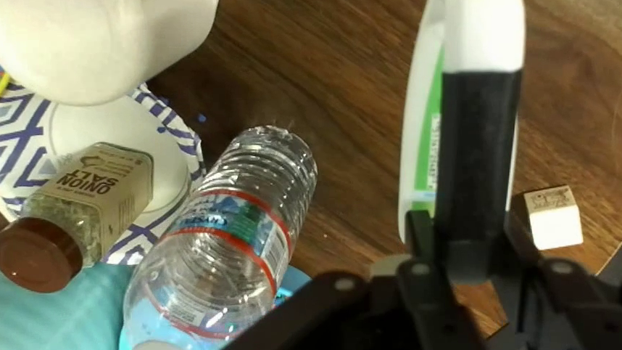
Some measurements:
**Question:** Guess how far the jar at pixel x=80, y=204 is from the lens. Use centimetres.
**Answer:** ~33.4 centimetres

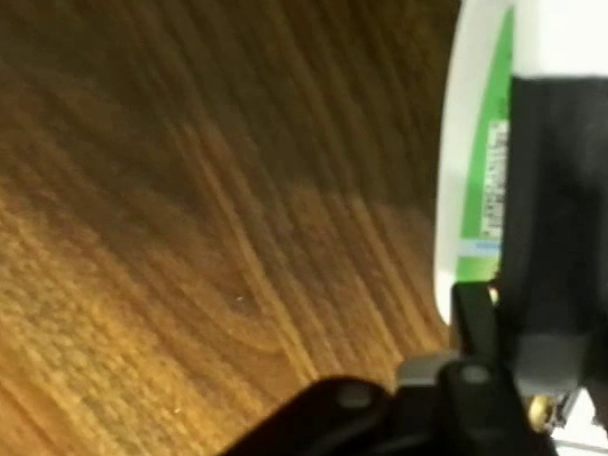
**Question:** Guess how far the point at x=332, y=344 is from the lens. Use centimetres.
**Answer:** ~26.5 centimetres

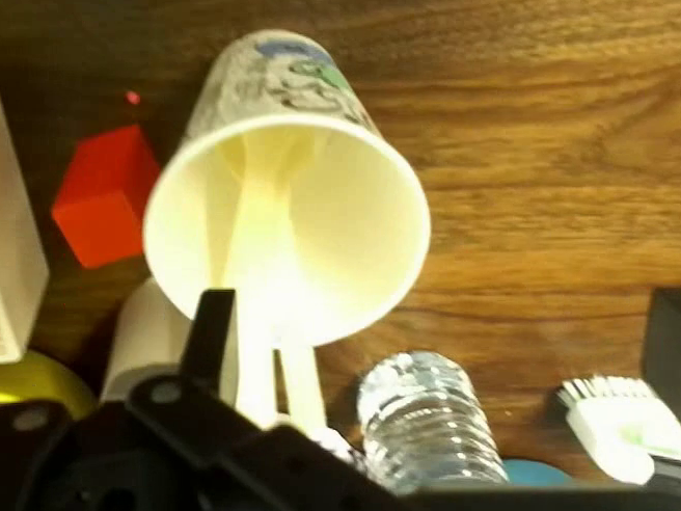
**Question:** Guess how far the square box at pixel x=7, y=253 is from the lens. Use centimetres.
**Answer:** ~30.2 centimetres

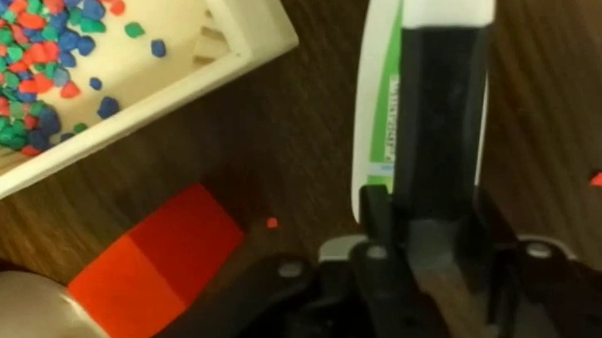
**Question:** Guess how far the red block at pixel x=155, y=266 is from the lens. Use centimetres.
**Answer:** ~18.5 centimetres

